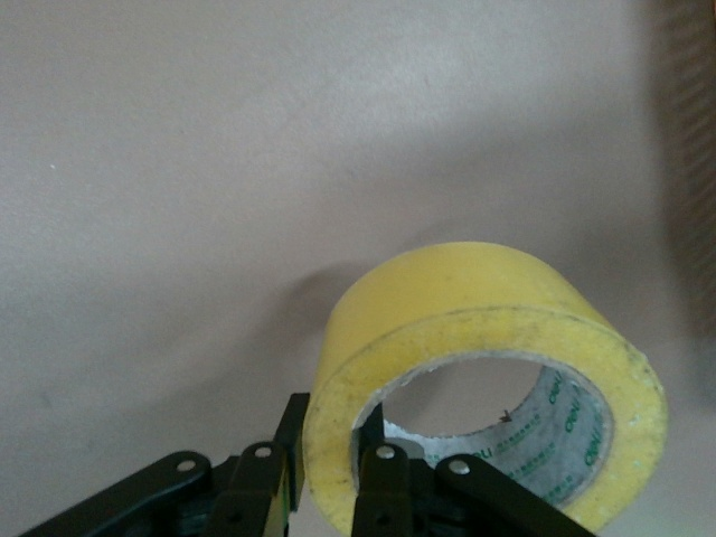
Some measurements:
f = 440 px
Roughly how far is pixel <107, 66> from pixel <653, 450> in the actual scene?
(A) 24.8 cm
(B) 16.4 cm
A
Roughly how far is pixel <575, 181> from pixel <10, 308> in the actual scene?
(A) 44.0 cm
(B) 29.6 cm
B
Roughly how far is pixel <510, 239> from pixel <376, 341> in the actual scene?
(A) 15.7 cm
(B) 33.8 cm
A
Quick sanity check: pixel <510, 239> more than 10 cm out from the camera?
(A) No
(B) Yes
B
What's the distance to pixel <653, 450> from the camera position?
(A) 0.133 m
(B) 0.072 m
A
